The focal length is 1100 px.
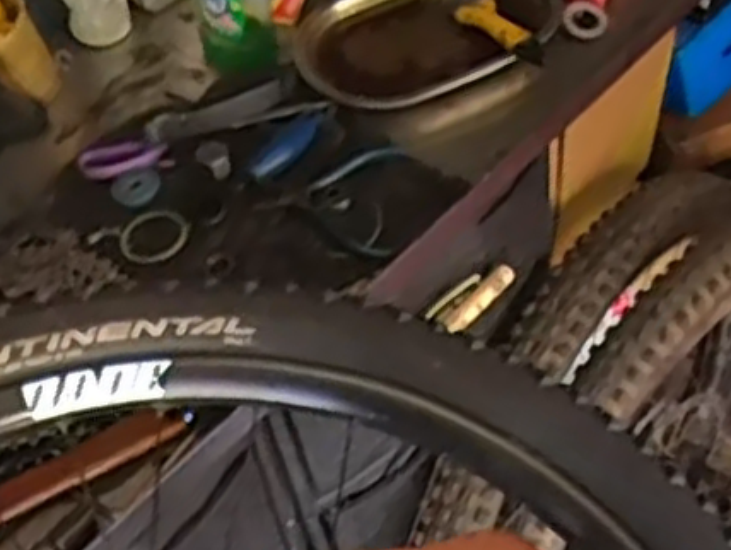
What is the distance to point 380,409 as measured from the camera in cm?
66.8

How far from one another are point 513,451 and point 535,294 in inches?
14.08

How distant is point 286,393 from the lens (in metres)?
0.667

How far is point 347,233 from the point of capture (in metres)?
0.825

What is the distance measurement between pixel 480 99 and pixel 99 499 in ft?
1.430

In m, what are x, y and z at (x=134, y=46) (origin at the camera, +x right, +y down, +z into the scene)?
(-0.204, -0.202, 0.990)

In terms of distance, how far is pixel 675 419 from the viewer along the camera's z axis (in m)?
1.191

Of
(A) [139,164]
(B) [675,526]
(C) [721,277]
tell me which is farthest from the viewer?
(C) [721,277]

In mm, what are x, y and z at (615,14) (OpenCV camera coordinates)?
(228, -237, 1003)

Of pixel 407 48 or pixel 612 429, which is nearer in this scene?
pixel 612 429

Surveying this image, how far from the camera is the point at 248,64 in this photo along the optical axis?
945 mm

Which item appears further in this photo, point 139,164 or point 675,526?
point 139,164

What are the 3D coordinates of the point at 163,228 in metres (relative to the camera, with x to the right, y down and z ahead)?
(-0.149, -0.034, 0.822)

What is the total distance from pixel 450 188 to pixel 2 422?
355 mm

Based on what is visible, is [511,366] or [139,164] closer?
[511,366]

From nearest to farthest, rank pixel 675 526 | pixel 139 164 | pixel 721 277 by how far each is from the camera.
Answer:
pixel 675 526
pixel 139 164
pixel 721 277

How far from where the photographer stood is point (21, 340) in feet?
2.095

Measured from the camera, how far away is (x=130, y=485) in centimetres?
69.2

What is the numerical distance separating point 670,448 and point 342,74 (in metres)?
0.554

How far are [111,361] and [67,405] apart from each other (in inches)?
1.41

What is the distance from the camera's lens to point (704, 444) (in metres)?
1.210

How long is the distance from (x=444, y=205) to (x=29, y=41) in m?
0.370

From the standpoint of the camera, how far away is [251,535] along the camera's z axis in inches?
32.87
